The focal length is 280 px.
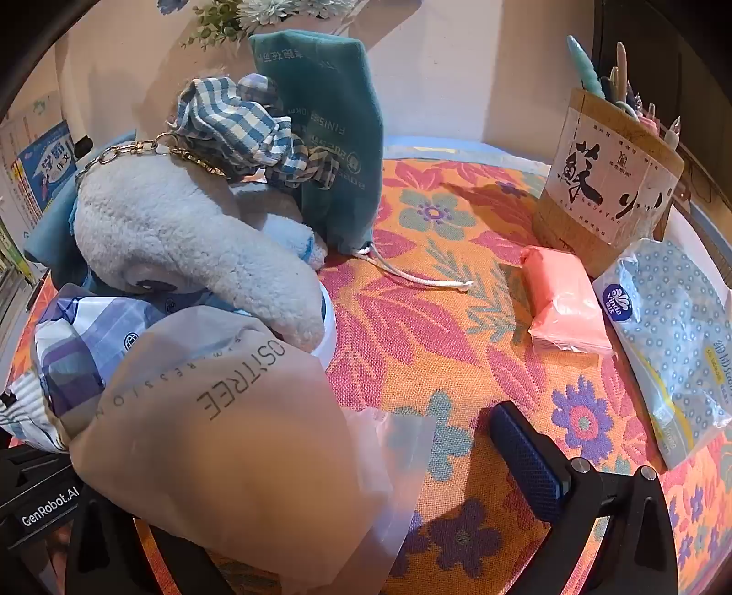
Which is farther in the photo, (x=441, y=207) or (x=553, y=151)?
(x=553, y=151)

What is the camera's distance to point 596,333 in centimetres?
9.6

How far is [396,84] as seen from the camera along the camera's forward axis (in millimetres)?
244

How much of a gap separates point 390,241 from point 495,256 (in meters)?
0.06

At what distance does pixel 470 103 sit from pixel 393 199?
0.767 feet

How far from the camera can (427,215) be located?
0.578 feet

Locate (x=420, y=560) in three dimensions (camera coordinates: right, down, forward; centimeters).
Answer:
(1.7, 7.9, 6.8)

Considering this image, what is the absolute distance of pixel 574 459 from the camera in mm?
61

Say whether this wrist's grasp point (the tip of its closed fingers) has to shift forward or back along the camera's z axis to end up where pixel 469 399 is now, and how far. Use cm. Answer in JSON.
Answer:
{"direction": "back", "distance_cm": 2.6}

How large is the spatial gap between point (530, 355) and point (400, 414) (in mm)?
67

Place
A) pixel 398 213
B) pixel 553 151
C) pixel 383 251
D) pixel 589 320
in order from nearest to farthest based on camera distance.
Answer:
pixel 589 320
pixel 383 251
pixel 398 213
pixel 553 151

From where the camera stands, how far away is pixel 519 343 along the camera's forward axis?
0.385 ft

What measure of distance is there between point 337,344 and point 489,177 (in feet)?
0.70

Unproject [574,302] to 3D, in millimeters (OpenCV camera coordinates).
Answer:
(92, -10, 102)

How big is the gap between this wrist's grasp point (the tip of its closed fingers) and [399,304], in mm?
48

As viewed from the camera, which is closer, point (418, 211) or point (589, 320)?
point (589, 320)

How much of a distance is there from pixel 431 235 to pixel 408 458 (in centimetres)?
12.7

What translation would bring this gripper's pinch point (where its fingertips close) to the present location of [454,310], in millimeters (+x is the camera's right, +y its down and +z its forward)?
(39, -43, 1)

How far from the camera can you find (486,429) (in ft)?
0.31

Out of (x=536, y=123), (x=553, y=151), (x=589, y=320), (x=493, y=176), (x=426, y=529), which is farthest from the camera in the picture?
(x=553, y=151)

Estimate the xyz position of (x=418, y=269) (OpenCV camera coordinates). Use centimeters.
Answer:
(2.6, -2.9, 14.6)

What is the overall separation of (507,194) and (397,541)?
0.803ft

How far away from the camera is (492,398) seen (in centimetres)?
10.3

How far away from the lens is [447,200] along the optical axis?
18.8 cm

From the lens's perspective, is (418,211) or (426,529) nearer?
(426,529)

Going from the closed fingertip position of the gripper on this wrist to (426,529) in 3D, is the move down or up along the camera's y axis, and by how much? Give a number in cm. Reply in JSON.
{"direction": "down", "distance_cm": 3.2}

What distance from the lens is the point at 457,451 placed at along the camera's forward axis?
92 mm
